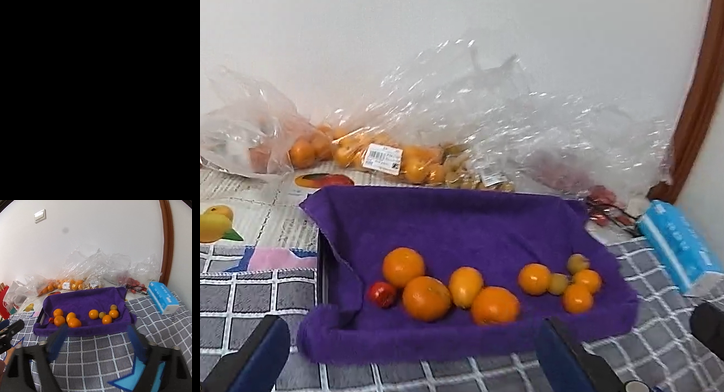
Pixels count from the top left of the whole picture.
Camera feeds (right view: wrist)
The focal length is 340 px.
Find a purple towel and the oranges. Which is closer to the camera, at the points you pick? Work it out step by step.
Purple towel: at (474, 230), depth ≈ 41.7 cm
Oranges: at (427, 297), depth ≈ 28.3 cm
Comparison: 28.3 < 41.7
Answer: oranges
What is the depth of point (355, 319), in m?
0.286
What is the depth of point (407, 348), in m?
0.252
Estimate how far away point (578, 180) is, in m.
0.471
